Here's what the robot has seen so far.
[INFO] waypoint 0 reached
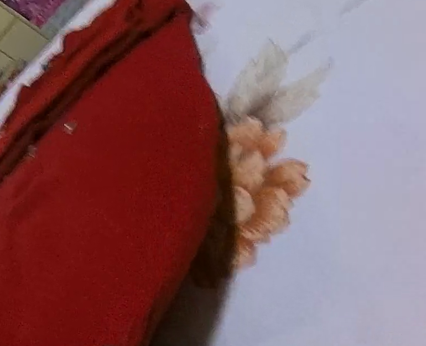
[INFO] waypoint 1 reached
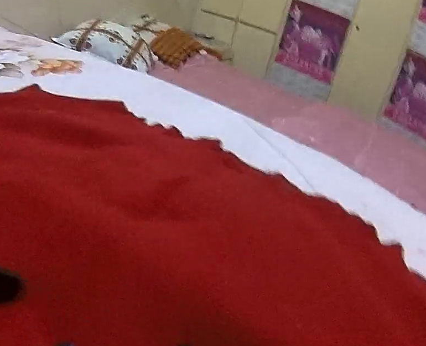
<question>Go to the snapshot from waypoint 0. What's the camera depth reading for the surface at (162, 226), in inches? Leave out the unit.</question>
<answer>7.1</answer>
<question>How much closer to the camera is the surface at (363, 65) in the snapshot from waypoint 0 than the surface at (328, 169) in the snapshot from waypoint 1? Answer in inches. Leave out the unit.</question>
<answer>9.0</answer>
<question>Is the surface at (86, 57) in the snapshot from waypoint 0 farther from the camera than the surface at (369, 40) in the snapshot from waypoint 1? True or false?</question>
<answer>False.</answer>
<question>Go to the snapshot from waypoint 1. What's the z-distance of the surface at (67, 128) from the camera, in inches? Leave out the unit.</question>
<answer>11.7</answer>
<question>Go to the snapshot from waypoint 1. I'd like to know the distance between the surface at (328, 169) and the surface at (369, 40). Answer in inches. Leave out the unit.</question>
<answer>85.8</answer>
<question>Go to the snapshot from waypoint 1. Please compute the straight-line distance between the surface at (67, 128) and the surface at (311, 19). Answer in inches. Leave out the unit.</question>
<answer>94.6</answer>
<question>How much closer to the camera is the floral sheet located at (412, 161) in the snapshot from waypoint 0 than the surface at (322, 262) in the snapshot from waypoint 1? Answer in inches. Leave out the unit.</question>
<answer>2.8</answer>
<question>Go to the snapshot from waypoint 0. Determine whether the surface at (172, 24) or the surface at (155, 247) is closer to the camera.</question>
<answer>surface at (155, 247)</answer>
